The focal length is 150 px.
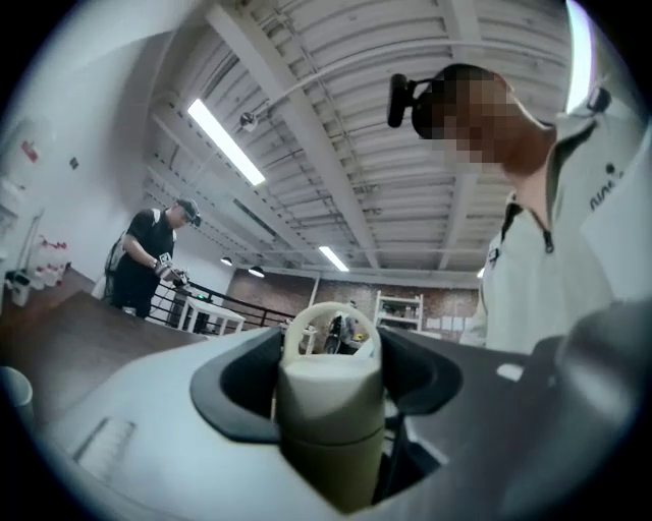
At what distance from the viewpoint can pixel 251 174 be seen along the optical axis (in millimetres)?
1404

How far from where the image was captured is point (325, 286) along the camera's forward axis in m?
4.325

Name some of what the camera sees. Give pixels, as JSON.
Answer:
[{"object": "lid", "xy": [328, 392]}]

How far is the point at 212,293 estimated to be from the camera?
6.953ft

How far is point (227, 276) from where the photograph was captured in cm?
490.2

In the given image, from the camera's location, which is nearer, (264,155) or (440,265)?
(264,155)

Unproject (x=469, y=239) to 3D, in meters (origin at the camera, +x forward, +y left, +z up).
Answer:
(2.059, -2.435, 0.285)

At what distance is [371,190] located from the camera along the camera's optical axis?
75.15 inches

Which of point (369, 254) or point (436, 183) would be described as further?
point (369, 254)

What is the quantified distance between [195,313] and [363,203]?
262.8cm

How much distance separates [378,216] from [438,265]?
1.859 m

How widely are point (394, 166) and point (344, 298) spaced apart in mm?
3254

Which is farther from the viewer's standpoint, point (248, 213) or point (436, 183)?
point (248, 213)

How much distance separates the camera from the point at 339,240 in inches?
129.95

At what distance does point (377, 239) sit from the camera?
290.1cm

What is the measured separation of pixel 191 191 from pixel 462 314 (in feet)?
21.642

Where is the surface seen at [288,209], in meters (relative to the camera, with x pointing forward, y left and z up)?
(2.714, 0.700, 0.874)

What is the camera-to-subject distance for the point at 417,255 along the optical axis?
2966 millimetres
